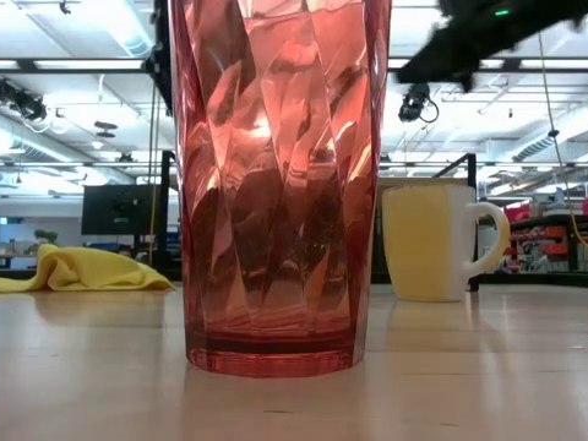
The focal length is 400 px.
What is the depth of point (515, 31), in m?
0.453
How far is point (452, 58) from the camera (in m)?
0.481
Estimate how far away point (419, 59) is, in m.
0.503
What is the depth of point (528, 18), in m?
0.452
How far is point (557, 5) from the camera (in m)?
0.442
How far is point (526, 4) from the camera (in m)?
0.447
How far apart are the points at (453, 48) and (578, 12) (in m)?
0.131
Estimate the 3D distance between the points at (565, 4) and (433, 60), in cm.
14.5
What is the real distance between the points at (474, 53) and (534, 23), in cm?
6.8
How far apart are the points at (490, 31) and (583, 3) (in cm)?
9.3
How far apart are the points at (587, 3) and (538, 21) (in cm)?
4.7
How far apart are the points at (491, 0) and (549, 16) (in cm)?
6.6
